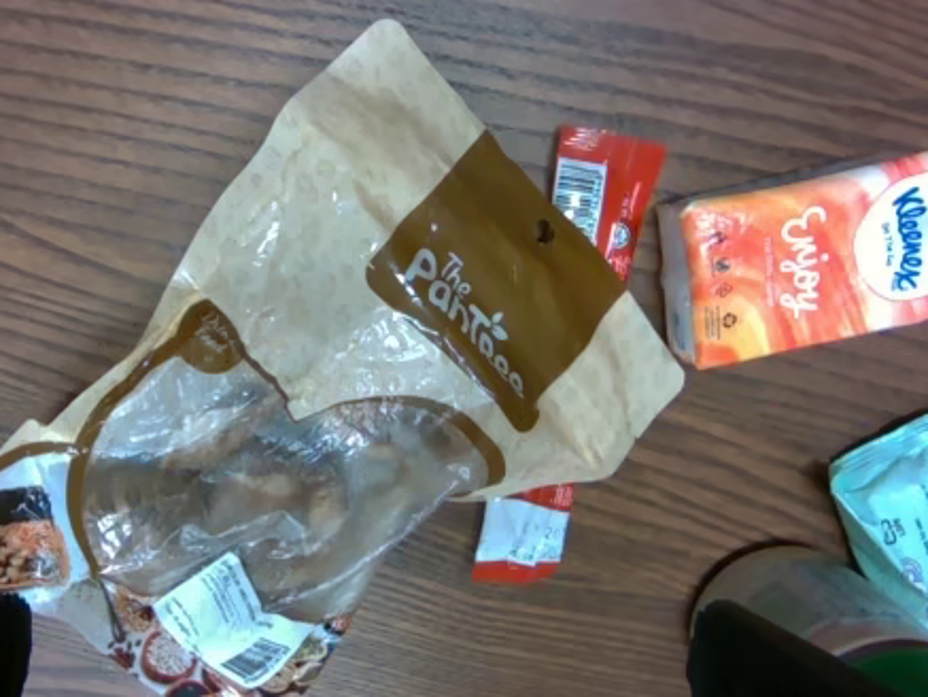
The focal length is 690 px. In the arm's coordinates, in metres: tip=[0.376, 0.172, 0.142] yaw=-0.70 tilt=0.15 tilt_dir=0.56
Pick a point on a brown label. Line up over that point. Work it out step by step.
Brown label: pixel (489, 268)
Going straight down, the gripper lands at: (347, 386)
Error right in the picture ~ 0.041 m
Error up in the picture ~ 0.035 m
Picture right, in the arm's axes = (cos(yaw), sin(yaw)) = (cos(-0.70), sin(-0.70)) = (0.765, -0.644)
Picture up, in the arm's axes = (-sin(yaw), cos(yaw)) = (0.644, 0.765)
Move = error right * picture right + error up * picture up = 0.041 * (0.765, -0.644) + 0.035 * (0.644, 0.765) = (0.054, 0.000) m
Target = tip + move = (0.376, 0.172) + (0.054, 0.000) = (0.430, 0.172) m
Length of the move = sqrt(0.054**2 + 0.000**2) = 0.054 m
Already lined up (within 0.02 m)? 0.054 >= 0.02, so no
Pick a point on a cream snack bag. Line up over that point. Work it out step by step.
Cream snack bag: pixel (400, 358)
Going straight down, the gripper lands at: (347, 386)
Error right in the picture ~ 0.015 m
Error up in the picture ~ 0.010 m
Picture right, in the arm's axes = (cos(yaw), sin(yaw)) = (cos(-0.70), sin(-0.70)) = (0.765, -0.644)
Picture up, in the arm's axes = (-sin(yaw), cos(yaw)) = (0.644, 0.765)
Move = error right * picture right + error up * picture up = 0.015 * (0.765, -0.644) + 0.010 * (0.644, 0.765) = (0.018, -0.002) m
Target = tip + move = (0.376, 0.172) + (0.018, -0.002) = (0.394, 0.170) m
Length of the move = sqrt(0.018**2 + (-0.002)**2) = 0.018 m
Already lined up (within 0.02 m)? 0.018 < 0.02, so yes
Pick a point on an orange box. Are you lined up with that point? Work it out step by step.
Orange box: pixel (801, 253)
Going straight down, the gripper lands at: (347, 386)
Error right in the picture ~ 0.134 m
Error up in the picture ~ 0.038 m
Picture right, in the arm's axes = (cos(yaw), sin(yaw)) = (cos(-0.70), sin(-0.70)) = (0.765, -0.644)
Picture up, in the arm's axes = (-sin(yaw), cos(yaw)) = (0.644, 0.765)
Move = error right * picture right + error up * picture up = 0.134 * (0.765, -0.644) + 0.038 * (0.644, 0.765) = (0.127, -0.057) m
Target = tip + move = (0.376, 0.172) + (0.127, -0.057) = (0.503, 0.115) m
Length of the move = sqrt(0.127**2 + (-0.057)**2) = 0.139 m
Lined up (within 0.02 m)? 0.139 >= 0.02, so no
